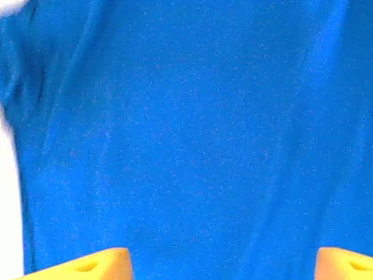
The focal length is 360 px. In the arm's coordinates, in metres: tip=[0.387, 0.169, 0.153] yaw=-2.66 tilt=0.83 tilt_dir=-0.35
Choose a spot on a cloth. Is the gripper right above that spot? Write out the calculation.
Cloth: pixel (239, 91)
Spot straight below the gripper: (362, 216)
Gap right in the picture ≈ -0.082 m
Gap up in the picture ≈ 0.086 m
Picture right, in the arm's axes = (cos(yaw), sin(yaw)) = (cos(-2.66), sin(-2.66)) = (-0.886, -0.463)
Picture up, in the arm's axes = (-sin(yaw), cos(yaw)) = (0.463, -0.886)
Move = gap right × picture right + gap up × picture up = -0.082 × (-0.886, -0.463) + 0.086 × (0.463, -0.886) = (0.112, -0.038) m
Target = tip + move = (0.387, 0.169) + (0.112, -0.038) = (0.499, 0.131) m
Length of the move = √(0.112² + (-0.038)²) = 0.118 m
Lined up (within 0.02 m)? 0.118 ≥ 0.02, so no
